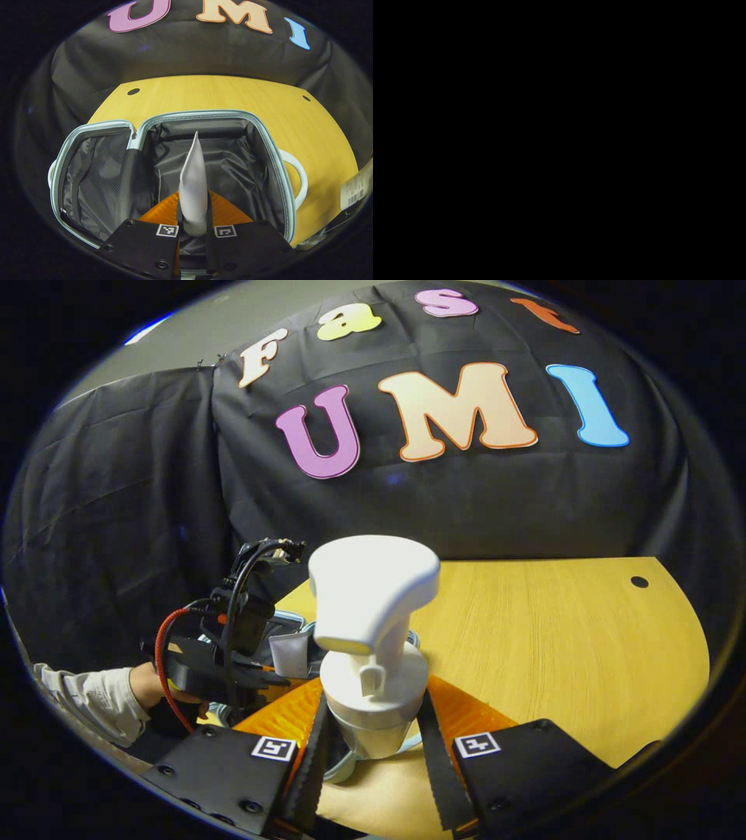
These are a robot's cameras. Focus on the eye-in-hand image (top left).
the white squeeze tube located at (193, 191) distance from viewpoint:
9.8 cm
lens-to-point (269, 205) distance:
14.3 cm
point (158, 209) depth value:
9.2 cm
